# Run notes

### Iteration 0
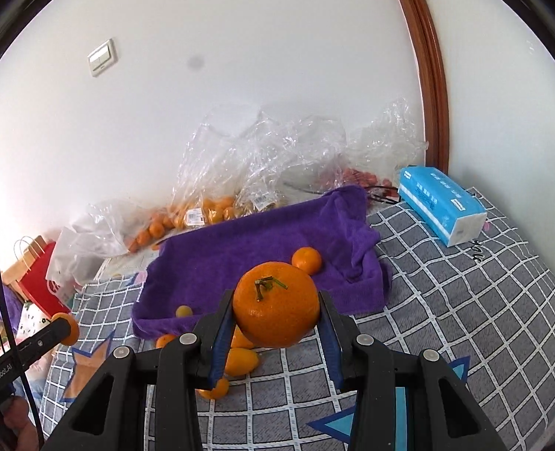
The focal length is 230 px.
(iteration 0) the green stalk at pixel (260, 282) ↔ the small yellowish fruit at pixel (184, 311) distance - 23.0 centimetres

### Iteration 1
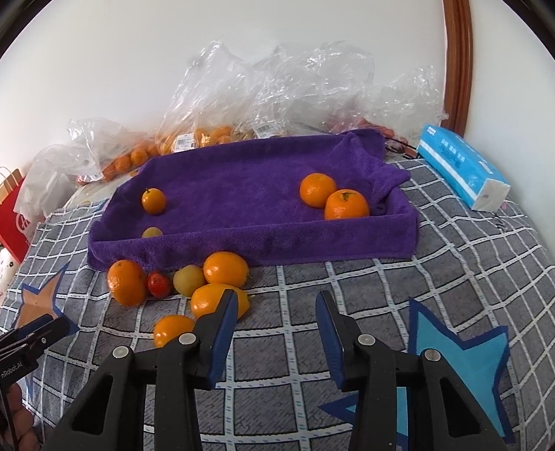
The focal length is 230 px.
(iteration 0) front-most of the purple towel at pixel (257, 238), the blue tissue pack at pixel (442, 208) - the blue tissue pack

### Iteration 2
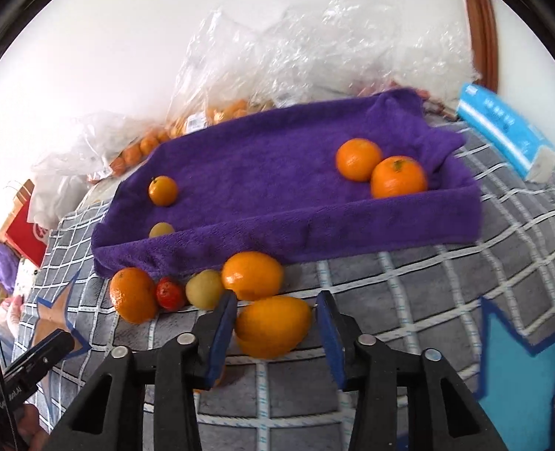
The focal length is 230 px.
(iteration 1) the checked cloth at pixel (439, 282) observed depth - 15.6 centimetres
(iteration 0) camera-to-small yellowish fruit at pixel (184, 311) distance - 26.9 centimetres

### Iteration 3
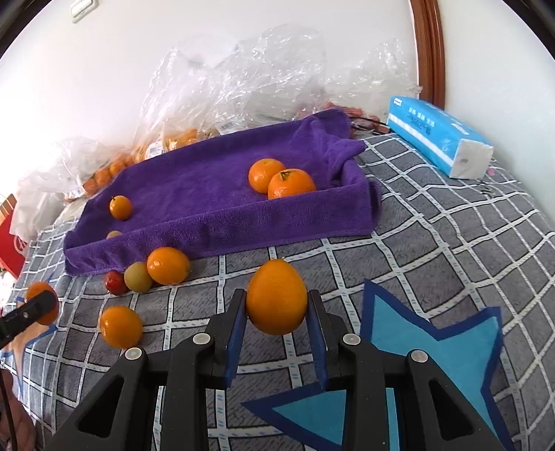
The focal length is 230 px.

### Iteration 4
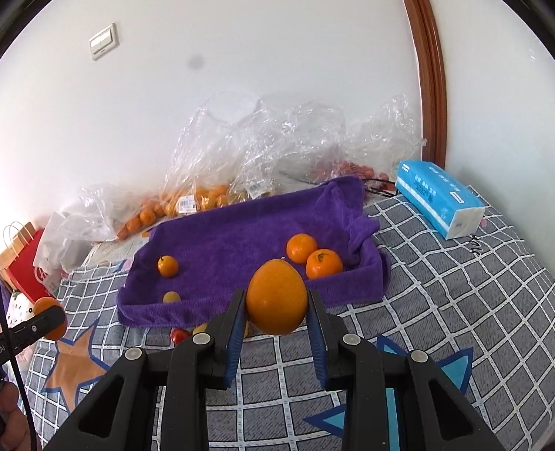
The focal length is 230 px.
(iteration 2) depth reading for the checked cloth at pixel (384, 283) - 12.5 centimetres
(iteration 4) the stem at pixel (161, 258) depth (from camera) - 30.0 centimetres
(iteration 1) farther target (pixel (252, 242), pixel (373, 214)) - pixel (373, 214)
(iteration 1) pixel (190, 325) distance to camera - 13.3 centimetres
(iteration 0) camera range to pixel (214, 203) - 47.8 centimetres
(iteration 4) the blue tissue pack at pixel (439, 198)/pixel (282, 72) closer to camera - the blue tissue pack at pixel (439, 198)
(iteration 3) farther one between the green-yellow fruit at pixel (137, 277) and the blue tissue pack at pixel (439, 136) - the blue tissue pack
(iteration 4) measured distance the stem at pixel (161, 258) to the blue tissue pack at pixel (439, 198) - 40.9 centimetres
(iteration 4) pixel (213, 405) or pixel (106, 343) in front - pixel (213, 405)
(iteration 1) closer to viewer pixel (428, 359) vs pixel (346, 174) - pixel (428, 359)
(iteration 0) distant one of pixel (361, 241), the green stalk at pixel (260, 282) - pixel (361, 241)
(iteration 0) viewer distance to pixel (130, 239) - 44.9 centimetres
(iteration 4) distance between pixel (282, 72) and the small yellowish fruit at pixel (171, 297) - 48.5 centimetres
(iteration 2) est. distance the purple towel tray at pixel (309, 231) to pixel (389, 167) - 7.3 centimetres
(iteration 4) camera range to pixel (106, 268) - 36.7 centimetres
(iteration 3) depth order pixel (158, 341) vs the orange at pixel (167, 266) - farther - the orange at pixel (167, 266)
